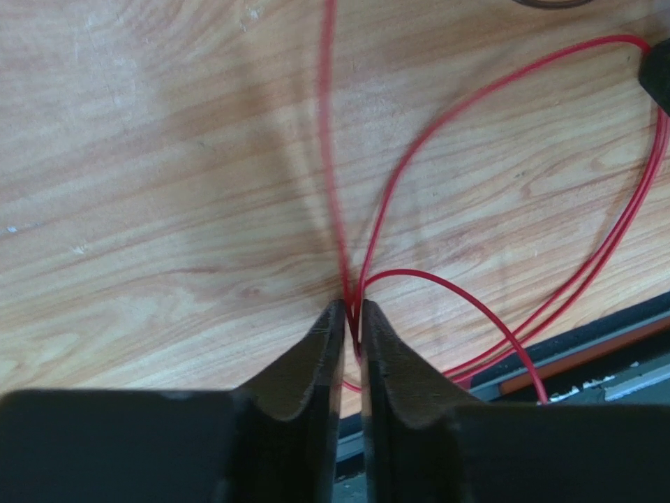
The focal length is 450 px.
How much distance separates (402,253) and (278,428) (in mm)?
107

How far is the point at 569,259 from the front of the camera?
0.529ft

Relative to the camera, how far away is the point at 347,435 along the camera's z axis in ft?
0.64

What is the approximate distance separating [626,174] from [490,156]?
52mm

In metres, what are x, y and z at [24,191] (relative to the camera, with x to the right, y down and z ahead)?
(-0.075, -0.014, 0.112)

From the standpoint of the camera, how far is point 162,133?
0.11 meters

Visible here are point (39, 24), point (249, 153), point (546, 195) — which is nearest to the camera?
point (39, 24)

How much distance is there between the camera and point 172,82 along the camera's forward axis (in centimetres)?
10.5

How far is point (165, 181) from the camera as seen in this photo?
117mm

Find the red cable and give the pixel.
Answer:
(326,126)

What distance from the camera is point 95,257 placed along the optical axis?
4.90 inches

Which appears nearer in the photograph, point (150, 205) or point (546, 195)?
point (150, 205)

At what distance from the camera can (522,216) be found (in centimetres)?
14.7

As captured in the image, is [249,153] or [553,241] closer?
[249,153]

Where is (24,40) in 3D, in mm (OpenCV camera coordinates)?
(-64, -44, 96)

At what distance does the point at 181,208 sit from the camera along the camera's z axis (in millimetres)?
122

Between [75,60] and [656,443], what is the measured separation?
0.12m
